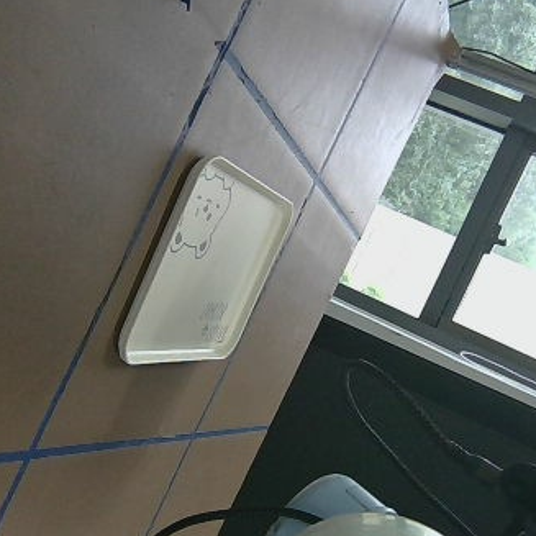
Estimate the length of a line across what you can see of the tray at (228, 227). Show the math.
Actual size ≈ 22.3 cm
Edges: (169, 361), (250, 176)
Size in the image = √((250 - 169)² + (361 - 176)²) = 202 px
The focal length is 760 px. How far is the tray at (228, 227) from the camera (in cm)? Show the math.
Depth = focal length × actual size / size in the image = 760 × 22.3 / 202 = 83.9 cm
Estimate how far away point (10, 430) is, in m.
0.62
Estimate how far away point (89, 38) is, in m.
0.50
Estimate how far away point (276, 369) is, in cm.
129.7
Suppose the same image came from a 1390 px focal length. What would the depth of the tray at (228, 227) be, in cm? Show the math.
Depth = focal length × actual size / size in the image = 1390 × 22.3 / 202 = 153.5 cm
